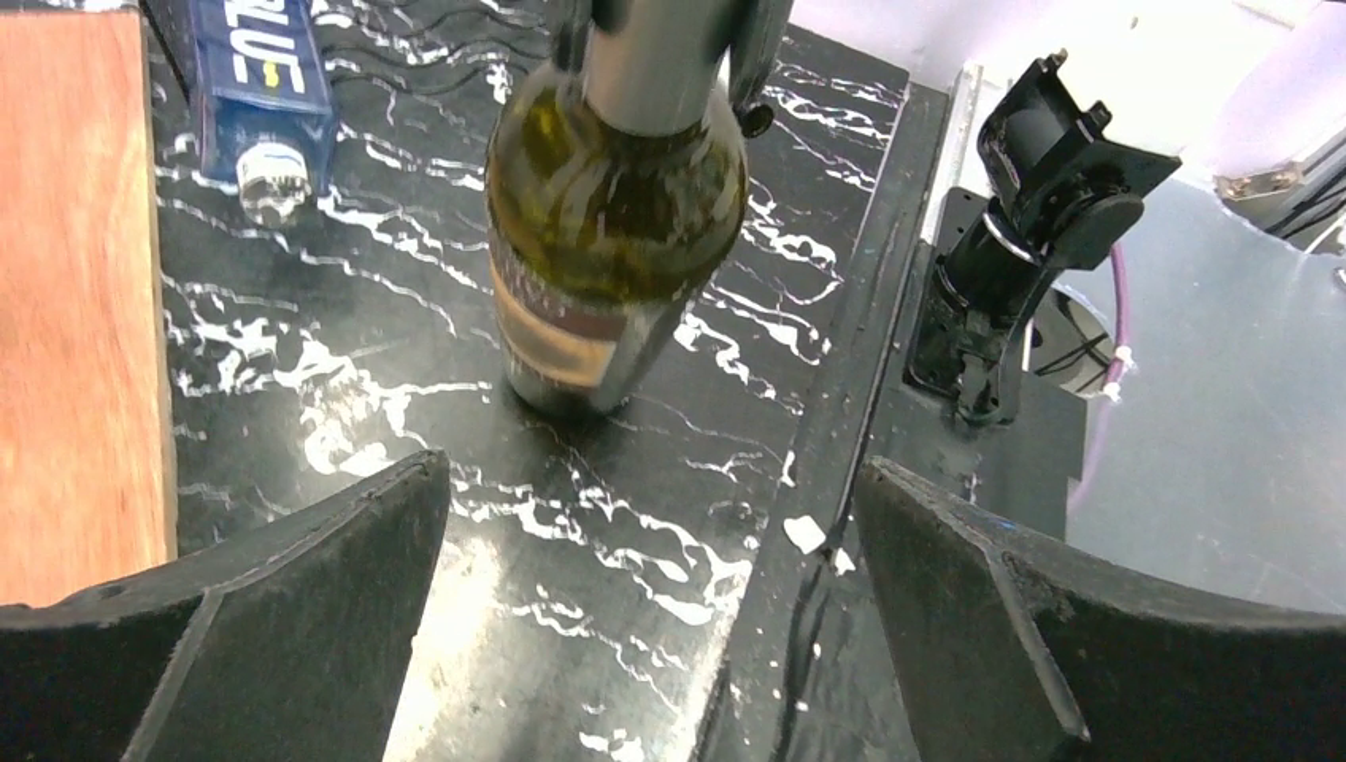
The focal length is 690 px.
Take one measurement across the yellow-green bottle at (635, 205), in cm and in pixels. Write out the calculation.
Physical size ≈ 7.5 cm
Edge pixels: (490, 211), (745, 201)
Size in pixels = √((745 − 490)² + (211 − 201)²) = 255 px
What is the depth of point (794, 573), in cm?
34.1
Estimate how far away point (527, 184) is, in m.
0.188
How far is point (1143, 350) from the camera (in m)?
0.469
